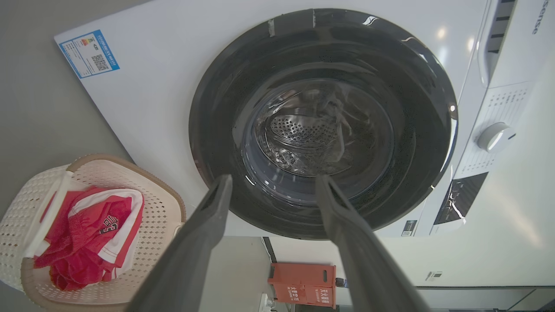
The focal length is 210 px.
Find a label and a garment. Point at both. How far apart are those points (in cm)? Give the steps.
Label: at (87, 52), depth ≈ 38.7 cm
Garment: at (87, 244), depth ≈ 37.1 cm
Offset across the image ≈ 35.5 cm
Depth offset = 38.7 - 37.1 = 1.6 cm
Straight-line distance = √(offset across the image² + depth offset²) = √(35.5² + 1.6²) = 35.5 cm
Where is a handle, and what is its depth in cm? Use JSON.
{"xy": [382, 290], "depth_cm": 5.3}
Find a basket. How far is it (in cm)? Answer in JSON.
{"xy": [101, 170], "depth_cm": 40.0}
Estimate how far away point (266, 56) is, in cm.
32.3
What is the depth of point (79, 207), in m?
0.373
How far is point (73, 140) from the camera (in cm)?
42.7
